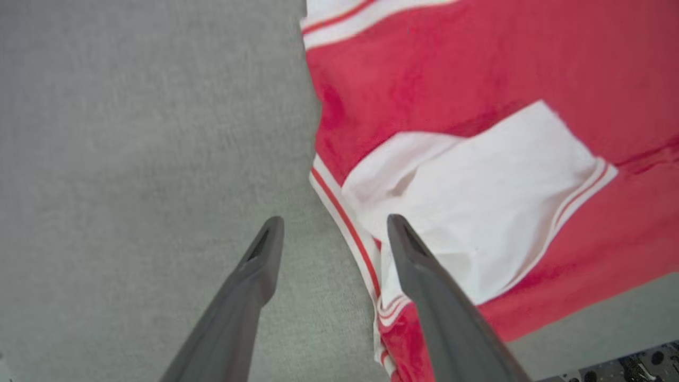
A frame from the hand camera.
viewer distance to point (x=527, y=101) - 14.9 cm
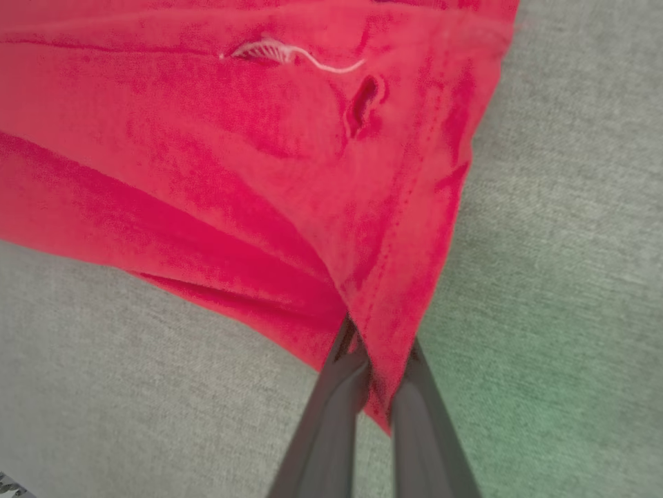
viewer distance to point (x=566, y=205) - 9.7 cm
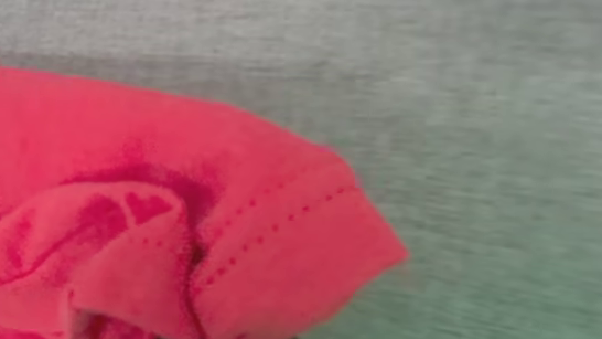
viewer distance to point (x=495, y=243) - 11.4 cm
